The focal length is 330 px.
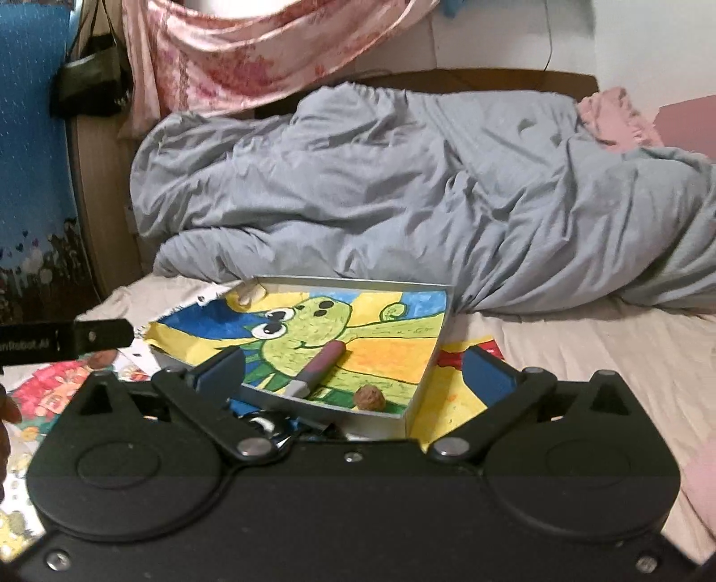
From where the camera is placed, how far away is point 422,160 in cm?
56.7

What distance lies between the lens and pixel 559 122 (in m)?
0.617

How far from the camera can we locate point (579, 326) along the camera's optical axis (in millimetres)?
358

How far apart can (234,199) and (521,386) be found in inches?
26.36

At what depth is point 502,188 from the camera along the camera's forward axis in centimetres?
47.7

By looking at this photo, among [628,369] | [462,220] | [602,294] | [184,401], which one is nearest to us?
[184,401]

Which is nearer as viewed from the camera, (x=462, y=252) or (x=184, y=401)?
(x=184, y=401)

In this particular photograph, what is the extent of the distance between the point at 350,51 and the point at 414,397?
3.903ft

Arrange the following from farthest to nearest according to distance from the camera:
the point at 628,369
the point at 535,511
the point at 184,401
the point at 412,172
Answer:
the point at 412,172 → the point at 628,369 → the point at 184,401 → the point at 535,511

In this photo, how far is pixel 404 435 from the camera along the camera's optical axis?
244 millimetres

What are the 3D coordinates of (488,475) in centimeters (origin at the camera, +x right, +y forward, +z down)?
(2.3, 4.5, 3.5)

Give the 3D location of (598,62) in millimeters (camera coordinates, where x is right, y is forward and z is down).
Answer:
(1015, 888, -867)

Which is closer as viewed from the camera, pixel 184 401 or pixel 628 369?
pixel 184 401

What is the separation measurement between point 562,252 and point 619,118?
2.147ft

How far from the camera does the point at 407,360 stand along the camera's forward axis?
0.358 metres

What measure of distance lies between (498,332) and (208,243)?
1.959ft

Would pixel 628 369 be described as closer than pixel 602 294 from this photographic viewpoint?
Yes

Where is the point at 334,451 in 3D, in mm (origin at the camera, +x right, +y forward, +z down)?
(-4, 56, 34)

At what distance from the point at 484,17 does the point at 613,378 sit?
1465 millimetres

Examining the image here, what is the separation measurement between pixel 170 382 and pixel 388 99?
31.18 inches

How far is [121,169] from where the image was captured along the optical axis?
108.8cm

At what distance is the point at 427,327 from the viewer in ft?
1.358

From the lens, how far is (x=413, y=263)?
18.49 inches
